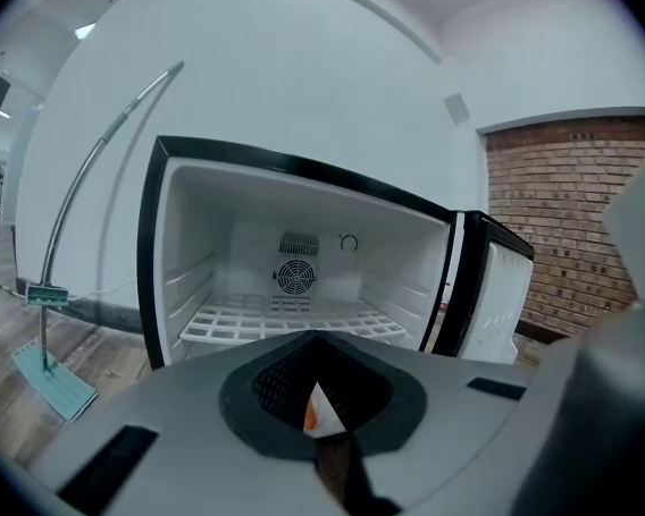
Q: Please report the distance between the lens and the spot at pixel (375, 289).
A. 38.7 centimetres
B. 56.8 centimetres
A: A. 38.7 centimetres
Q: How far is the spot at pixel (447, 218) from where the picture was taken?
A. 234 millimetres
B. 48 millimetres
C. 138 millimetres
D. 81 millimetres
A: A. 234 millimetres
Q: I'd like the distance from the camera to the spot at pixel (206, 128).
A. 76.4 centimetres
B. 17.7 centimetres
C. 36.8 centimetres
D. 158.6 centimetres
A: C. 36.8 centimetres
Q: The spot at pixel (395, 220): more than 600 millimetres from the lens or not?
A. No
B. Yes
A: A. No
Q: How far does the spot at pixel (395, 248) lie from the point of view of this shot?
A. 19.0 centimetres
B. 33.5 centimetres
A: B. 33.5 centimetres
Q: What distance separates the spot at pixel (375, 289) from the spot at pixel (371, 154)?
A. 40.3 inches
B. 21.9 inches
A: B. 21.9 inches
